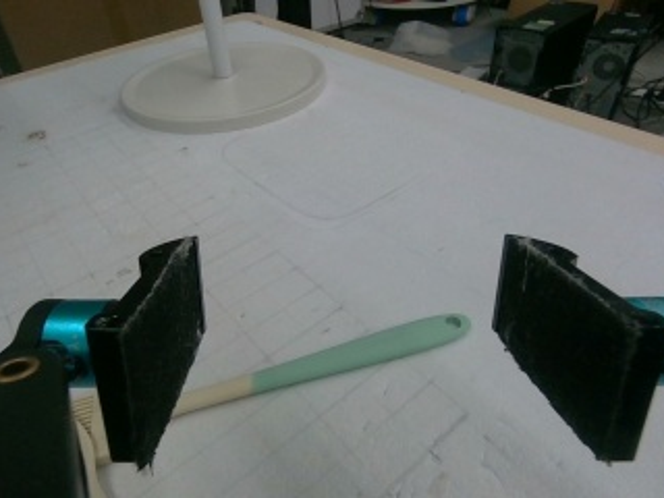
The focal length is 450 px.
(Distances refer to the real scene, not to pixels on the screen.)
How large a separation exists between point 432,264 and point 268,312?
0.095 metres

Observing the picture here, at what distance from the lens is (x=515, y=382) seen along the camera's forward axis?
0.657ft

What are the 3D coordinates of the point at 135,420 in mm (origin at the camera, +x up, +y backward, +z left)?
(-27, -69, 31)

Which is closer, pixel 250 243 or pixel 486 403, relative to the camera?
pixel 486 403

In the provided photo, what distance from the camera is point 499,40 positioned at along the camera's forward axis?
1.504 m

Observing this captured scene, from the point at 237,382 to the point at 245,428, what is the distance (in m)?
0.020

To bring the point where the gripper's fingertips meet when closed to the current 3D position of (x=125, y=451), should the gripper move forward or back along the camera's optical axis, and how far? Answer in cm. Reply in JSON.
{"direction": "back", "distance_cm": 4.5}

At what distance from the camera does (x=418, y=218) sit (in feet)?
0.945

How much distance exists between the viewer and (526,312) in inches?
3.72

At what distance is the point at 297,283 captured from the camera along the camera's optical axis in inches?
9.77

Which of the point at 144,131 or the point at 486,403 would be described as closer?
the point at 486,403

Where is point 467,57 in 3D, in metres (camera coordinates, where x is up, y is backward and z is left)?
(0.924, -2.205, -0.650)

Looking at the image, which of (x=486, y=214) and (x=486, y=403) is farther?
(x=486, y=214)

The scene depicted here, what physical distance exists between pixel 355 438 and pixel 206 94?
0.355 meters

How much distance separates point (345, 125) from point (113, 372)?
347 mm

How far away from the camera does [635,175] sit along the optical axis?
31.5cm

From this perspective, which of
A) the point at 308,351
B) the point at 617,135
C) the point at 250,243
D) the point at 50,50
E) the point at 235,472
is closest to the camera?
the point at 235,472

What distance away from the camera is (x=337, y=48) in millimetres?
534

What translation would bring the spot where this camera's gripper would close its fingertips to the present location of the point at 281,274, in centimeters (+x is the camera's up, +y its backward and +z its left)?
(-0.8, -14.1, 3.1)

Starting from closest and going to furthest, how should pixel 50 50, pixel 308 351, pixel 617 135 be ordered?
pixel 308 351
pixel 617 135
pixel 50 50

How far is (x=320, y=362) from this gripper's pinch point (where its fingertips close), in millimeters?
102

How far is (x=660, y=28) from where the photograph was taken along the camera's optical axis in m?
2.294

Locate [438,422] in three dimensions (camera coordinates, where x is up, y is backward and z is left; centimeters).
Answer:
(-7.1, -18.7, -4.3)

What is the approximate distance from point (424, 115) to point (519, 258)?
324 mm

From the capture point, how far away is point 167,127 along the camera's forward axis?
0.389 m

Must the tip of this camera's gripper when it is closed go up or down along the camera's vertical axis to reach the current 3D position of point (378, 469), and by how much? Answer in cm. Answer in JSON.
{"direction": "down", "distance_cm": 7.8}

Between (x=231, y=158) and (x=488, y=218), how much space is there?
19.6cm
